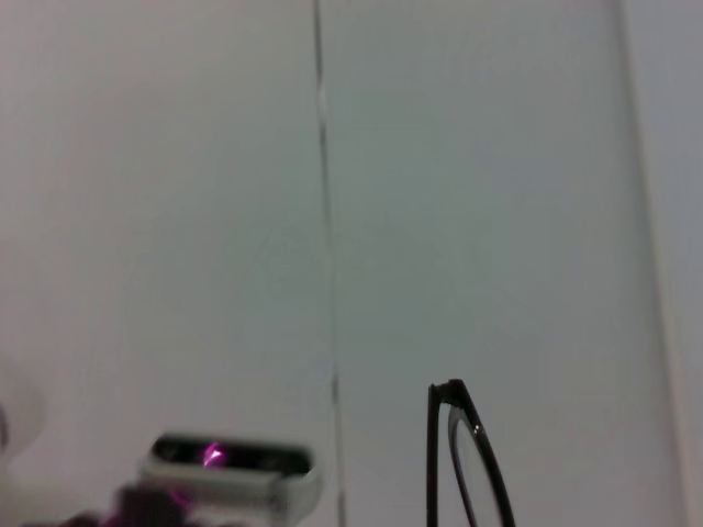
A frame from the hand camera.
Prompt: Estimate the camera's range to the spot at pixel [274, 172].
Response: approx. 59 centimeters

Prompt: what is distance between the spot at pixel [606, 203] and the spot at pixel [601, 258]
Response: approx. 5 centimeters

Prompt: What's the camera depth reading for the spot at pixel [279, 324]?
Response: approx. 57 centimeters

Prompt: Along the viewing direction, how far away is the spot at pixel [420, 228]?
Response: approx. 58 centimeters

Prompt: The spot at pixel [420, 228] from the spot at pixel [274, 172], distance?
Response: approx. 14 centimeters

